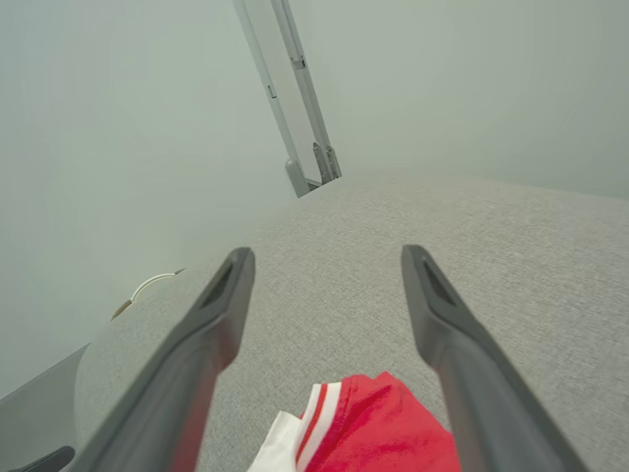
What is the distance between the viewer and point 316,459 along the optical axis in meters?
0.198

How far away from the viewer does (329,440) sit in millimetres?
201

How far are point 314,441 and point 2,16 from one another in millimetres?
927

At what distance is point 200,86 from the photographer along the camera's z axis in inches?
36.20

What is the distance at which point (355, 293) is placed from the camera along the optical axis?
0.329 m

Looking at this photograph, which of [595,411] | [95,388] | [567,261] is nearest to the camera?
[595,411]

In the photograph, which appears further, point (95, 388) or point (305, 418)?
point (95, 388)

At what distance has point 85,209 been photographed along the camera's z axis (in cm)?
88.8

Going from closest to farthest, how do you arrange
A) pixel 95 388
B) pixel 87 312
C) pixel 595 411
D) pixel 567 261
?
pixel 595 411, pixel 567 261, pixel 95 388, pixel 87 312

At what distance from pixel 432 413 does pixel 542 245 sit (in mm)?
178

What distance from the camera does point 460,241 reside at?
13.52 inches

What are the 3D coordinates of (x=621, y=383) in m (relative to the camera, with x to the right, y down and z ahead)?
(0.166, 0.080, 0.197)

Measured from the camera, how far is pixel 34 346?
0.854 m

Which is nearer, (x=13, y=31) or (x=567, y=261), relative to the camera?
(x=567, y=261)

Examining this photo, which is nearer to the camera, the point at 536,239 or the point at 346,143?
the point at 536,239

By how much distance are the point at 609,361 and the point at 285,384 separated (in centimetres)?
20.4

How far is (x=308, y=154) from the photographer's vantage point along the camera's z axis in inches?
45.89

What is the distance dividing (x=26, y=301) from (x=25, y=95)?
46.4 centimetres

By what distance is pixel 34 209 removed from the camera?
0.830 metres

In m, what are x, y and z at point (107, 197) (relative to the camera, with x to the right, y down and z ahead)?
(-0.511, -0.096, 0.909)

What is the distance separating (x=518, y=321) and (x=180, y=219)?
92.3 centimetres

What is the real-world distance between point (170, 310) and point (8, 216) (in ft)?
2.141

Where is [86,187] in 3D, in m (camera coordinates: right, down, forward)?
(-0.544, -0.116, 0.876)
